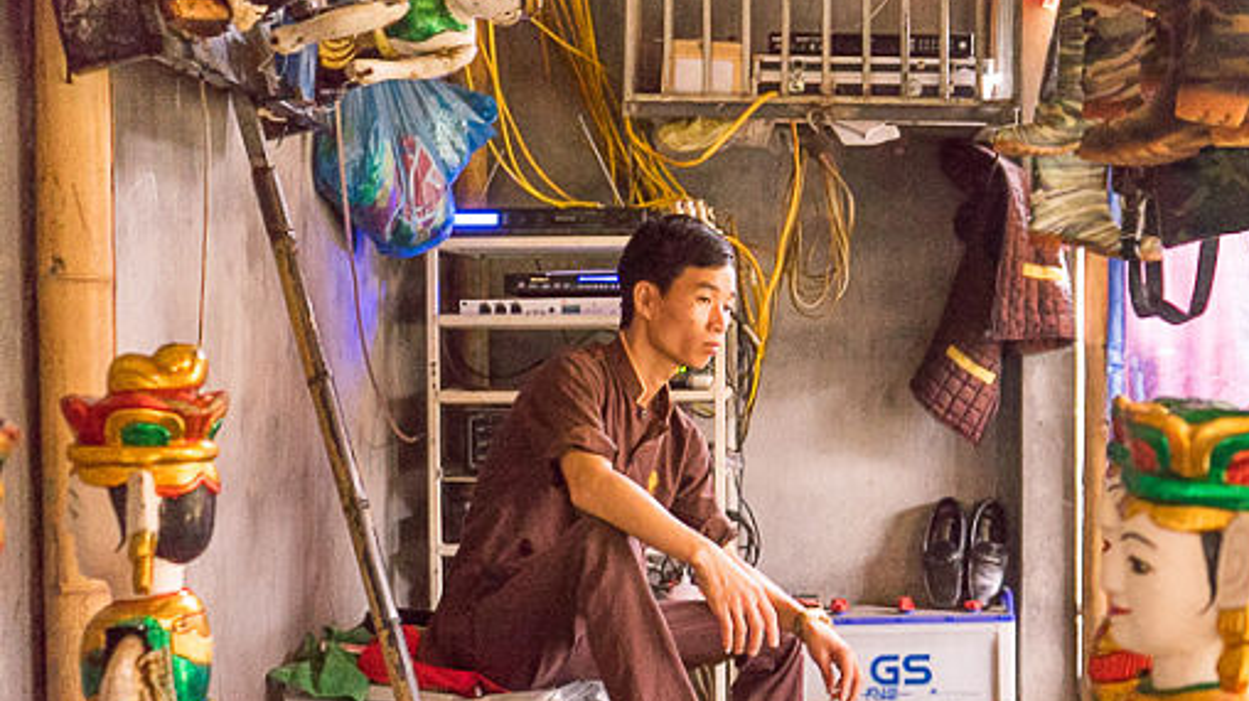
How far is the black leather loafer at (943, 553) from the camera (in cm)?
500.8
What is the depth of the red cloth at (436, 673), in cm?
321.1
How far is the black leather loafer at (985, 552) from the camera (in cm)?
498.8
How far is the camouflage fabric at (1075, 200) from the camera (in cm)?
350.4
